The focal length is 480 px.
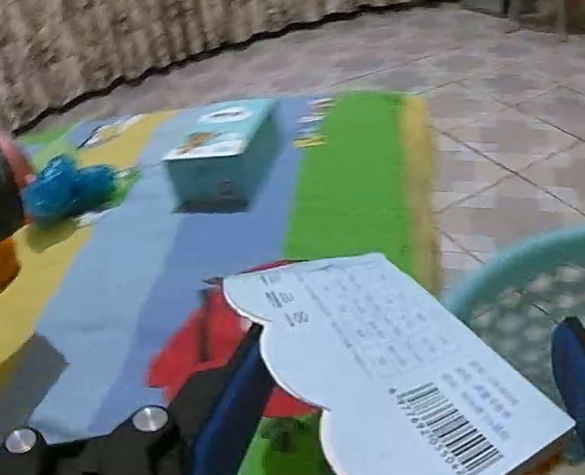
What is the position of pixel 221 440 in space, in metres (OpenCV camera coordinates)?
(-0.014, 0.036, 0.081)

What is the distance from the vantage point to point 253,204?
39.0 centimetres

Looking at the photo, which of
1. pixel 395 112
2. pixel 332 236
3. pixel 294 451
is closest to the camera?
pixel 294 451

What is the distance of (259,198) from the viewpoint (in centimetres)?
39.4

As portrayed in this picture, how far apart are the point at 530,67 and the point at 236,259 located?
72.19 inches

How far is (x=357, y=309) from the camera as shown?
0.12 m

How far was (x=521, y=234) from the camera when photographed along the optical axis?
97.9 centimetres

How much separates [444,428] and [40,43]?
254.6 centimetres

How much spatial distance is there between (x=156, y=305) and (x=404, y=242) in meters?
0.18

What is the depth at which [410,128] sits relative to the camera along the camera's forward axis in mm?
482

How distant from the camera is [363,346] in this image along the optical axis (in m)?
0.11

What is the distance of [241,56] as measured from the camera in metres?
2.39

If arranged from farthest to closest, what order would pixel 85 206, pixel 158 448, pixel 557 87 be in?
pixel 557 87
pixel 85 206
pixel 158 448

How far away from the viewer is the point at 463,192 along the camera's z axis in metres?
1.14

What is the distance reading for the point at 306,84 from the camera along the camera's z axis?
1902 mm

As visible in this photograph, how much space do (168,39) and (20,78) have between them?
0.81 m

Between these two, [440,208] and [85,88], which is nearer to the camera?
[440,208]

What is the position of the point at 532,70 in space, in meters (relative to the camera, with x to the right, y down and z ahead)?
(0.942, -0.670, 1.674)

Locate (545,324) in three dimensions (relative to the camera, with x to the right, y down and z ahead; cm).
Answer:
(17.0, 6.3, 29.5)

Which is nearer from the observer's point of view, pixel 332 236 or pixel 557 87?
pixel 332 236

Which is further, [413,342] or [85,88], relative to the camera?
[85,88]

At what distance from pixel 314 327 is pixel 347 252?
213 millimetres

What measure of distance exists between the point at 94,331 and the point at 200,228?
11.8 cm
